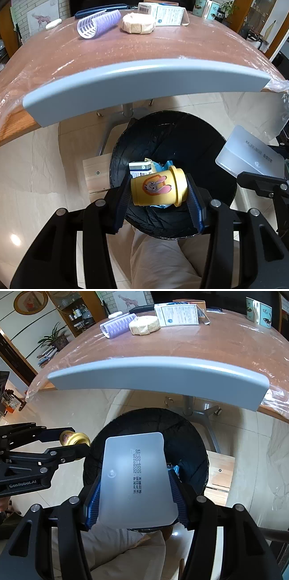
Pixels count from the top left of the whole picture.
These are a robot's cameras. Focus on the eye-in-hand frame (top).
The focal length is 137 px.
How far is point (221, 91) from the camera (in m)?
0.136
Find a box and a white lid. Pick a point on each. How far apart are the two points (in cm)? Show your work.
Box: pixel (140, 168), depth ≈ 29.1 cm
White lid: pixel (251, 153), depth ≈ 11.1 cm
Offset across the image ≈ 13.4 cm
Depth offset = 29.1 − 11.1 = 18.0 cm
Total distance = √(offset across the image² + depth offset²) = √(13.4² + 18.0²) = 22.4 cm
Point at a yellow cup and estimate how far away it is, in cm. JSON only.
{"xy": [159, 189], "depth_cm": 9.6}
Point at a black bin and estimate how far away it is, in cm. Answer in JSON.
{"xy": [180, 142], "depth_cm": 31.3}
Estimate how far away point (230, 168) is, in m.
0.112
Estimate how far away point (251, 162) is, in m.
0.103
